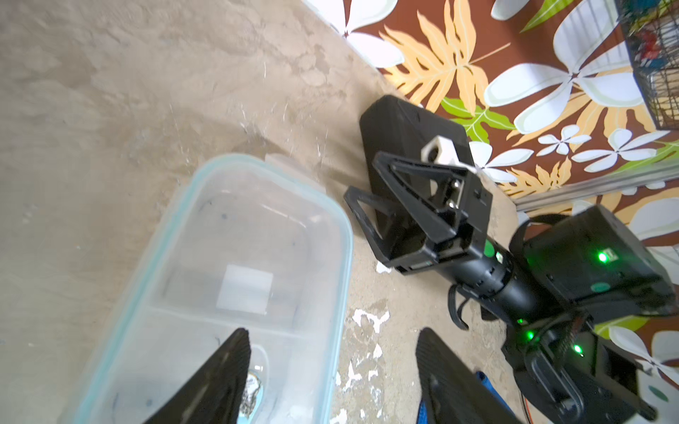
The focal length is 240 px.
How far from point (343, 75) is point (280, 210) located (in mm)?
246

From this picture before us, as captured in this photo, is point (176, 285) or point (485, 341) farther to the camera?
point (485, 341)

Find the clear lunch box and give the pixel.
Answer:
[257, 220]

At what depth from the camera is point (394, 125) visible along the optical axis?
1.045 feet

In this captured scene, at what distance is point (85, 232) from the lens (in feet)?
0.548

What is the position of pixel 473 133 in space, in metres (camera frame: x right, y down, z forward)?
(0.332, -0.174, 0.582)

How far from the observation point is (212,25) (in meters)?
0.263

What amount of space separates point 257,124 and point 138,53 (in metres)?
0.113

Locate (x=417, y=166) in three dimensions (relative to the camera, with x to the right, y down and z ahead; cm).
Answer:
(6.8, -3.4, 20.2)

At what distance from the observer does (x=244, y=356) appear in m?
0.090

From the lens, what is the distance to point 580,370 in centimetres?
18.2

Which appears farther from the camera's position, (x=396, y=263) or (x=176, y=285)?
(x=396, y=263)

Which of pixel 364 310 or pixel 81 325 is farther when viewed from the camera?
pixel 364 310

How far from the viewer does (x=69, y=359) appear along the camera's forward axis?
5.88 inches

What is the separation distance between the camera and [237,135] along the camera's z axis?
251 millimetres

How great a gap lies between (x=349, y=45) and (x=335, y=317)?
408 millimetres

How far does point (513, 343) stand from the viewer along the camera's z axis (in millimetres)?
212

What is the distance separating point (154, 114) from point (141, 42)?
6.7cm
